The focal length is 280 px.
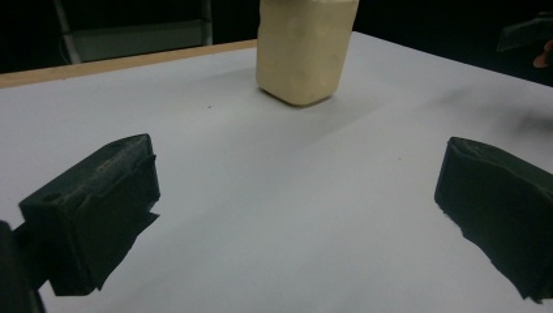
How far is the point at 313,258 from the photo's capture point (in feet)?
0.542

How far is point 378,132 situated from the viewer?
29.8 centimetres

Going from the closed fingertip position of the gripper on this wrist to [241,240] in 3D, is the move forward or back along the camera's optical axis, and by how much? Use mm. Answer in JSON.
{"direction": "forward", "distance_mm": 62}

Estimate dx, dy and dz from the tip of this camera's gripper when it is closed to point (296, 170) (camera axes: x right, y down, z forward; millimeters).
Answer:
(12, 16, 124)

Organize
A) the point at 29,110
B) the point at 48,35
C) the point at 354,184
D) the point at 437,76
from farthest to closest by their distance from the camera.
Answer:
the point at 48,35 → the point at 437,76 → the point at 29,110 → the point at 354,184

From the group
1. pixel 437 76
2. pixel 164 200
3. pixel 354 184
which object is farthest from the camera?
pixel 437 76

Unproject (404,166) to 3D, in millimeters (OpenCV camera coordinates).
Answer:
(115, 9, 253)

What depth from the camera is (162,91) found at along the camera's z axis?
320mm

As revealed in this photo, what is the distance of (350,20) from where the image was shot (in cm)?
29.0

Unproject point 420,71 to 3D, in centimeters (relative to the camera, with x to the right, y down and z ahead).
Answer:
(24.6, -14.7, 48.2)

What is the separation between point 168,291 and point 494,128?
1.254ft

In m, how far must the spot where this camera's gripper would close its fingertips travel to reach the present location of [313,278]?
0.087

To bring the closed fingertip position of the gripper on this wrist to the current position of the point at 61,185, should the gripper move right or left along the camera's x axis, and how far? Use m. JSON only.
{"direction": "left", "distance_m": 0.049}

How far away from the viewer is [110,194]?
6.5 centimetres

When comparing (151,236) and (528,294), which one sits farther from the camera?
(151,236)

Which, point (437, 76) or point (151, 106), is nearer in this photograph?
point (151, 106)

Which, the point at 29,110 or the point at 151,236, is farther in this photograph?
the point at 29,110

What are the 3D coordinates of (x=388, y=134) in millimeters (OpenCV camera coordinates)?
(116, -23, 295)

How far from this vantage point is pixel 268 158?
0.788 ft

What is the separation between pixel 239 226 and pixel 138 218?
10.7 cm

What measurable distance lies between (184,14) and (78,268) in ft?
6.398

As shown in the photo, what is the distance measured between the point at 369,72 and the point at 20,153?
1.438ft

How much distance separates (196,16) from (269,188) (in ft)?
6.068

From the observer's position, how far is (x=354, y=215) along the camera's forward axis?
7.77 inches

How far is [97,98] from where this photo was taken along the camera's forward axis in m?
0.292

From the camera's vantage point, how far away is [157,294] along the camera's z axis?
0.454 ft

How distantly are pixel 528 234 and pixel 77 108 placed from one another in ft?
1.079
